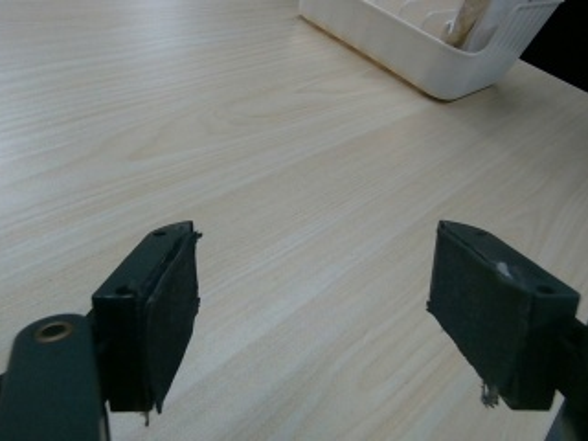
The spot at (304, 247) has a depth from the camera of 22 cm.
The camera is separated from the spot at (248, 158) by 26 cm.
Measured from the camera, the closer of the spot at (24, 46) and the spot at (243, 261) is the spot at (243, 261).
